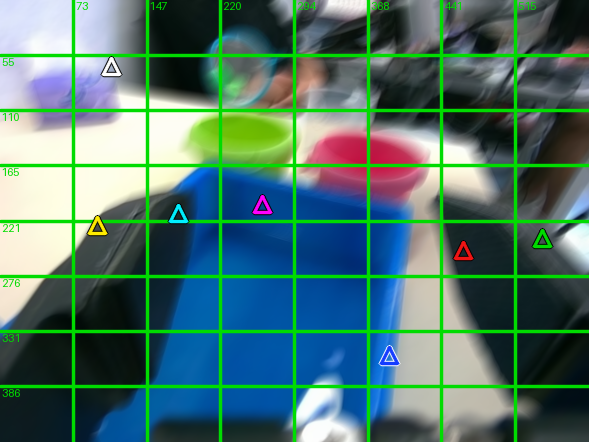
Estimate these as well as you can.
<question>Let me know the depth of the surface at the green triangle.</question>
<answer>around 0.065 meters</answer>
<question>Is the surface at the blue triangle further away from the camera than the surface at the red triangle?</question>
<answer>yes</answer>
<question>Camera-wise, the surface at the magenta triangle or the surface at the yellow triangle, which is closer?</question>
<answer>the surface at the yellow triangle</answer>
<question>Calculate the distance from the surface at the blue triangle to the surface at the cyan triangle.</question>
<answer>around 0.116 meters</answer>
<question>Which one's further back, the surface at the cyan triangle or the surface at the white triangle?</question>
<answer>the surface at the white triangle</answer>
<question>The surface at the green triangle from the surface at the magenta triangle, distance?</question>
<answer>around 0.274 meters</answer>
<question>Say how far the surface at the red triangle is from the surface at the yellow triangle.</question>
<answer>around 0.079 meters</answer>
